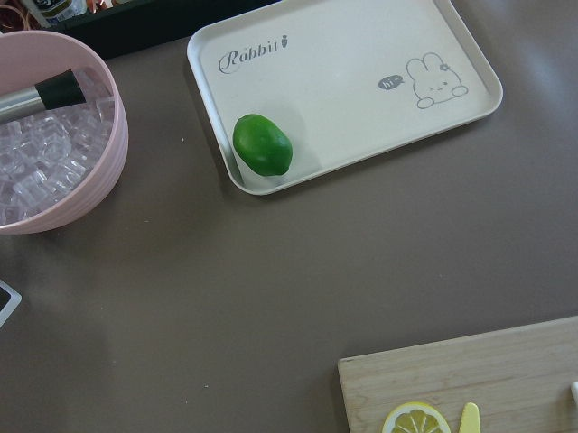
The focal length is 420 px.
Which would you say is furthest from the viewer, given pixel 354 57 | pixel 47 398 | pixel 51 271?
pixel 354 57

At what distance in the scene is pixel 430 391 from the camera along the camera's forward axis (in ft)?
1.168

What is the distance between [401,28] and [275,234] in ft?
0.939

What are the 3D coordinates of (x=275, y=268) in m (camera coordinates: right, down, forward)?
(-0.014, 0.049, 0.407)

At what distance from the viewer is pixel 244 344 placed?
387 mm

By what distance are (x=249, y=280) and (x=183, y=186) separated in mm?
123

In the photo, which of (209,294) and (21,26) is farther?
(21,26)

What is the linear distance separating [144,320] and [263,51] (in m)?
0.320

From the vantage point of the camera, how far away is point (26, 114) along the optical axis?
38.7cm

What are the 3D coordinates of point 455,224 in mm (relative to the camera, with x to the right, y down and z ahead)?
(165, 6, 415)

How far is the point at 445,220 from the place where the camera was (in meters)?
0.416

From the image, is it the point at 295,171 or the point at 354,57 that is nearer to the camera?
the point at 295,171

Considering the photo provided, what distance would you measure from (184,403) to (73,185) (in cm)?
21.6

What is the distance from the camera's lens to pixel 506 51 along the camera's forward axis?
18.63 inches

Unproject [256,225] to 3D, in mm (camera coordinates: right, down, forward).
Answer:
(-32, 7, 421)

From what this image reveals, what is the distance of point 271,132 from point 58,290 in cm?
25.8

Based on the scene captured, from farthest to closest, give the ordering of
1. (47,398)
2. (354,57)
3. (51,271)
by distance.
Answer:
(354,57) → (51,271) → (47,398)

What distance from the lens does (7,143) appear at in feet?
1.251

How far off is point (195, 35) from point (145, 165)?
162mm

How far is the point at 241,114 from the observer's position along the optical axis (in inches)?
18.05

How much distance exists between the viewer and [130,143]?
454 mm

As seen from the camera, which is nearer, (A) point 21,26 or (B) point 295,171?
(B) point 295,171

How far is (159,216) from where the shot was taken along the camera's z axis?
1.402ft
